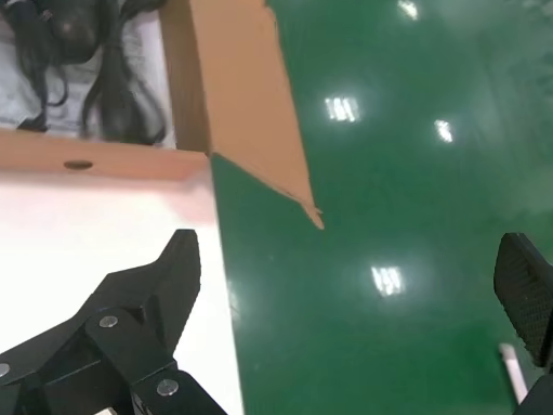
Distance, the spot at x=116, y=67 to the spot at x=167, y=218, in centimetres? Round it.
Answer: I'd say 12 centimetres.
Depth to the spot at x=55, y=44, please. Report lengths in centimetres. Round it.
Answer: The camera is 36 centimetres from the spot at x=55, y=44.
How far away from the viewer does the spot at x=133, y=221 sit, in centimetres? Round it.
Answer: Approximately 37 centimetres.
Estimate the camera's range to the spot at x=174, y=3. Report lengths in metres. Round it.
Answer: Its depth is about 0.43 metres.
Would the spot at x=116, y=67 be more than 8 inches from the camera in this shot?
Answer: yes
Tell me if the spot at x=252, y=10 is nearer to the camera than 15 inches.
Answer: no
